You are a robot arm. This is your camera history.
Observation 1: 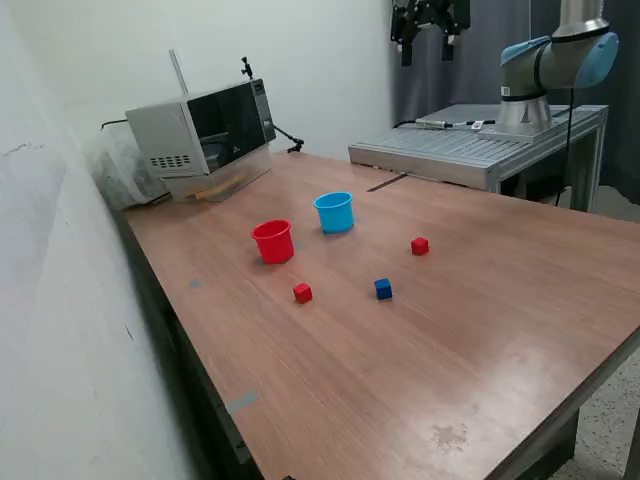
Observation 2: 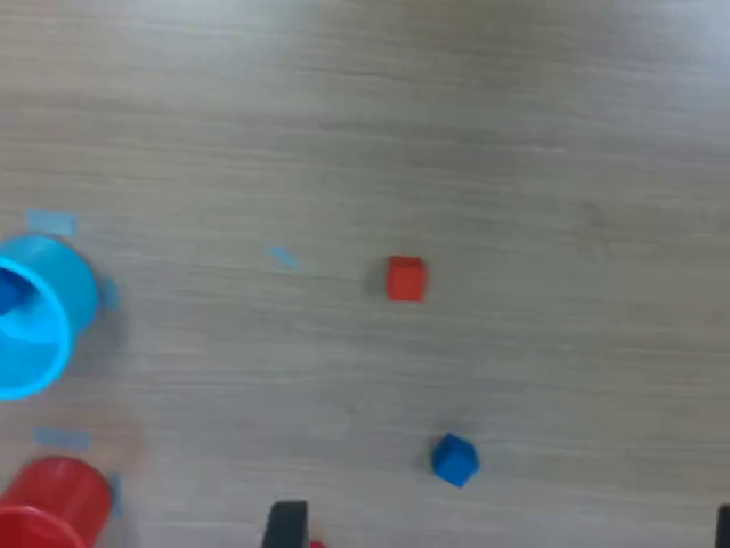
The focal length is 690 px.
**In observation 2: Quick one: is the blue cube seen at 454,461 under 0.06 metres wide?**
Yes.

